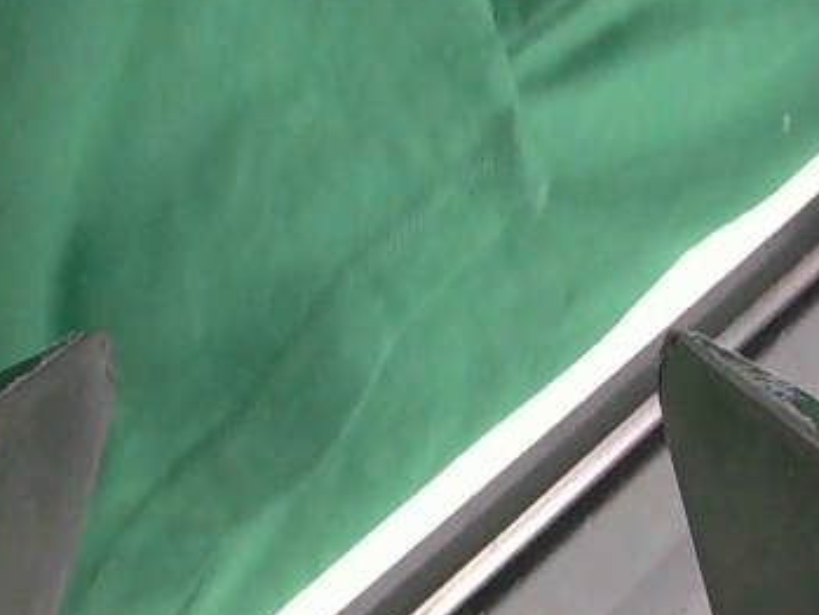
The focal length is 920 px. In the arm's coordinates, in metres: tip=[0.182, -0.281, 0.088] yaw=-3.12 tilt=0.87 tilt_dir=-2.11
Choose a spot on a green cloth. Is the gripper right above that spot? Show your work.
Green cloth: pixel (106, 22)
Where the gripper would land: (216, 281)
Offset right in the picture ~ -0.022 m
Offset up in the picture ~ 0.056 m
Picture right, in the arm's axes = (cos(yaw), sin(yaw)) = (cos(-3.12), sin(-3.12)) = (-1.000, -0.022)
Picture up, in the arm's axes = (-sin(yaw), cos(yaw)) = (0.022, -1.000)
Move = offset right * picture right + offset up * picture up = -0.022 * (-1.000, -0.022) + 0.056 * (0.022, -1.000) = (0.023, -0.056) m
New position = tip + move = (0.182, -0.281) + (0.023, -0.056) = (0.205, -0.337) m
Length of the move = sqrt(0.023**2 + (-0.056)**2) = 0.061 m
Lined up (within 0.02 m)? 0.061 >= 0.02, so no
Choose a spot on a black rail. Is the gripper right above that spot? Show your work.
Black rail: pixel (580, 426)
Where the gripper would land: (216, 281)
Offset right in the picture ~ 0.121 m
Offset up in the picture ~ -0.062 m
Picture right, in the arm's axes = (cos(yaw), sin(yaw)) = (cos(-3.12), sin(-3.12)) = (-1.000, -0.022)
Picture up, in the arm's axes = (-sin(yaw), cos(yaw)) = (0.022, -1.000)
Move = offset right * picture right + offset up * picture up = 0.121 * (-1.000, -0.022) + (-0.062) * (0.022, -1.000) = (-0.122, 0.059) m
New position = tip + move = (0.182, -0.281) + (-0.122, 0.059) = (0.060, -0.222) m
Length of the move = sqrt((-0.122)**2 + 0.059**2) = 0.136 m
Lined up (within 0.02 m)? 0.136 >= 0.02, so no
